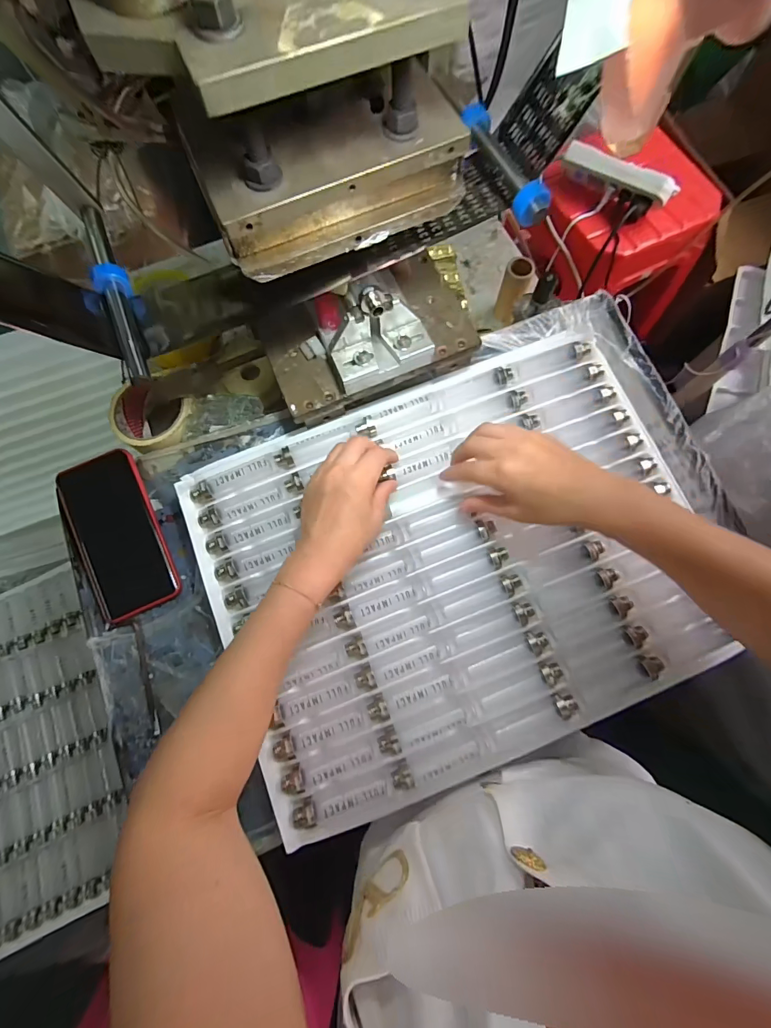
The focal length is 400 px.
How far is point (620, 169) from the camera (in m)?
0.697
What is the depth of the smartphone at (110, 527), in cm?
40.0
